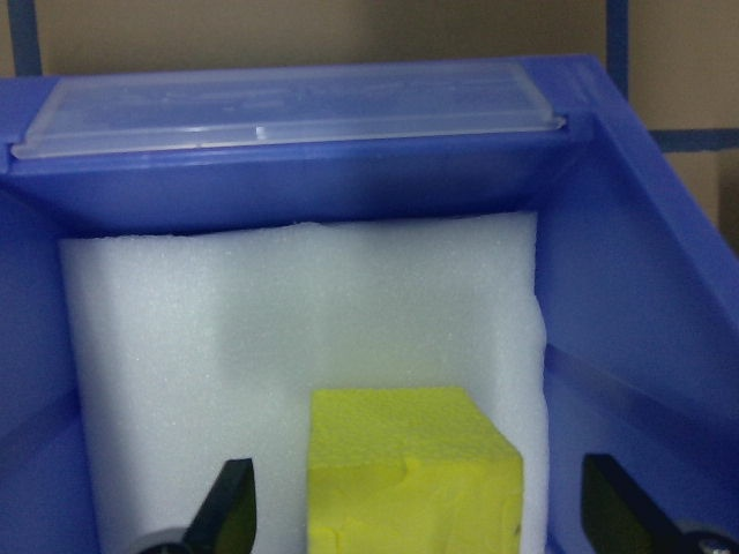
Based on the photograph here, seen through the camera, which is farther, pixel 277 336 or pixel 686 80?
pixel 686 80

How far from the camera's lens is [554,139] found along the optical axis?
161 millimetres

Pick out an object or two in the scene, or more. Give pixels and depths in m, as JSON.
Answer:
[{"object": "yellow block", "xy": [416, 462], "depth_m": 0.143}]

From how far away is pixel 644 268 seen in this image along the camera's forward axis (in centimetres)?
14.4

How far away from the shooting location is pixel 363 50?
218 millimetres

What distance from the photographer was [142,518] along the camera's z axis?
19.7 cm

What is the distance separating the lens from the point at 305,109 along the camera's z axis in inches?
6.29

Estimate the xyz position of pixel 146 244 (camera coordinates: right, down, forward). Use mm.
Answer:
(-80, -12, 188)

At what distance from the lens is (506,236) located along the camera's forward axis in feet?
0.66

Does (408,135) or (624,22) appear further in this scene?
(624,22)

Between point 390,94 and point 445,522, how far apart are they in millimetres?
126

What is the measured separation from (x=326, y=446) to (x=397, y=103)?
104 millimetres

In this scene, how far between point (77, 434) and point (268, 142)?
0.407 ft

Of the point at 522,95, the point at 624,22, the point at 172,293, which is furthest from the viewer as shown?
the point at 624,22

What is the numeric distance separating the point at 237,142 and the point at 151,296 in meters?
0.07

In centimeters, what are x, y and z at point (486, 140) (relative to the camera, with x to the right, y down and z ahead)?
(3.4, -4.1, 15.9)

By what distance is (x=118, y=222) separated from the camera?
18.2cm

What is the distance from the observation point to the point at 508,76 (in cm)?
17.1
